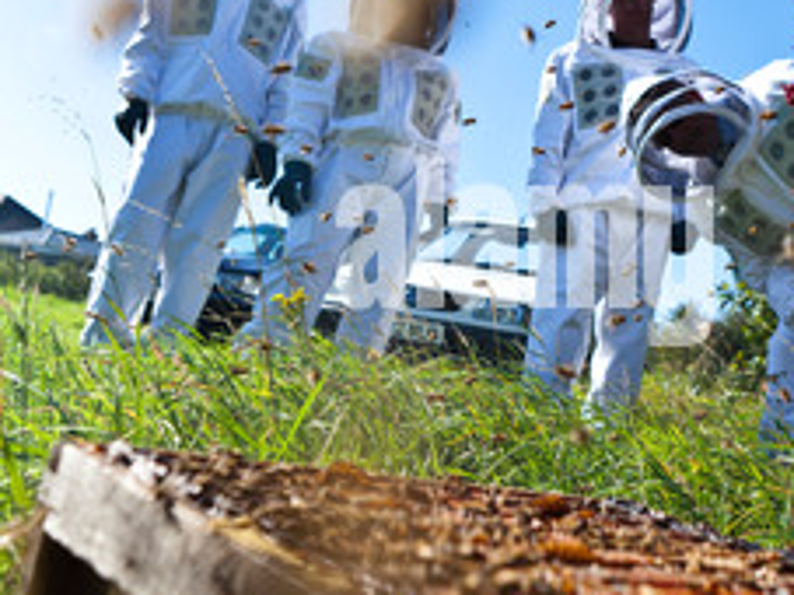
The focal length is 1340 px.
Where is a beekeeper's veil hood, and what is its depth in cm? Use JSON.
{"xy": [697, 113], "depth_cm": 350.2}
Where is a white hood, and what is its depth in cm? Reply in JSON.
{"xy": [662, 8], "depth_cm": 459.2}
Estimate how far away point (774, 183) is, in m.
3.74
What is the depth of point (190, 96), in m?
4.12
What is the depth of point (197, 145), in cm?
420.4
